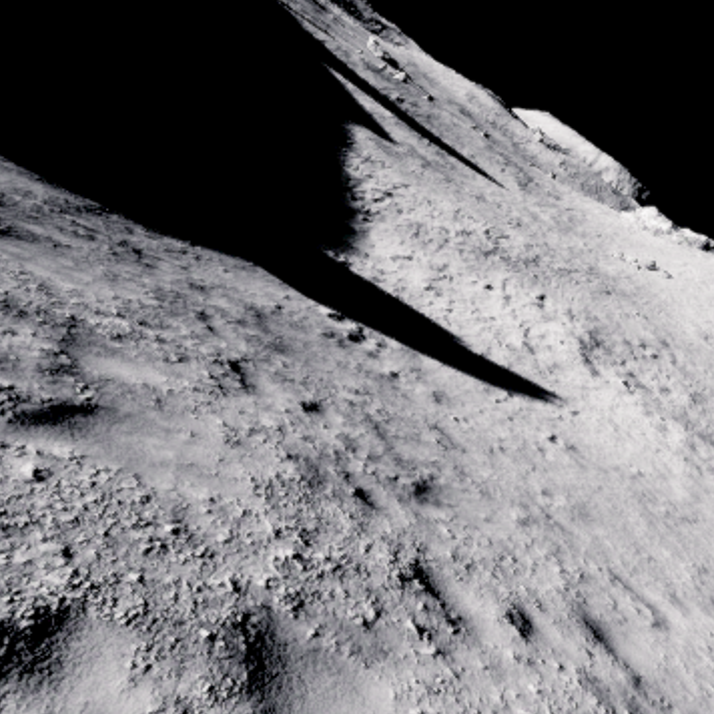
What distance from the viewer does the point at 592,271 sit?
43597mm

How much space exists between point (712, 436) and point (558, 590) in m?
18.2

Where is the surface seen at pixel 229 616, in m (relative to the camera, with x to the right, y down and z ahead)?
(-0.72, 1.50, 3.68)

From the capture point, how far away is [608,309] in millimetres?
33707

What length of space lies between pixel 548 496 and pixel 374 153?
33.7 metres

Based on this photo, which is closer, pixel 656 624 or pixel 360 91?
pixel 656 624

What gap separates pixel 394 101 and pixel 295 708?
70.3 meters

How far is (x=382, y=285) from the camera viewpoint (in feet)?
71.2

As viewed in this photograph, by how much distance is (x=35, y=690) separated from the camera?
266 centimetres

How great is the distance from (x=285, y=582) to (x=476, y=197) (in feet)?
155

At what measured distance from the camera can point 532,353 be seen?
2285cm

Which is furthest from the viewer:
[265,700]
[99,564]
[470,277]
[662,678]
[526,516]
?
[470,277]

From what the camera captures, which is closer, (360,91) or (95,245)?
(95,245)

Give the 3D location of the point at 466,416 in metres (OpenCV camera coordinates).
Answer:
(2.31, 1.24, 13.19)

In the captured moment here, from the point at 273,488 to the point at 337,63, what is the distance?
67972mm

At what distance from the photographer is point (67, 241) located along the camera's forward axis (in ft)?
32.7

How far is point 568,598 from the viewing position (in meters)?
6.57

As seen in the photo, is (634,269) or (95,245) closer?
(95,245)

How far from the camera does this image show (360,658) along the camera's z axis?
12.7 ft

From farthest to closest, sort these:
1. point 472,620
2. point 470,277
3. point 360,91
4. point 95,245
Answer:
point 360,91 → point 470,277 → point 95,245 → point 472,620

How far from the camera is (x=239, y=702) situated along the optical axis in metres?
3.06

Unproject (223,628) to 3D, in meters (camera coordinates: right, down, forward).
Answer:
(-0.73, 1.52, 3.55)

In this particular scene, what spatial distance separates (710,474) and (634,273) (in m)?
38.7
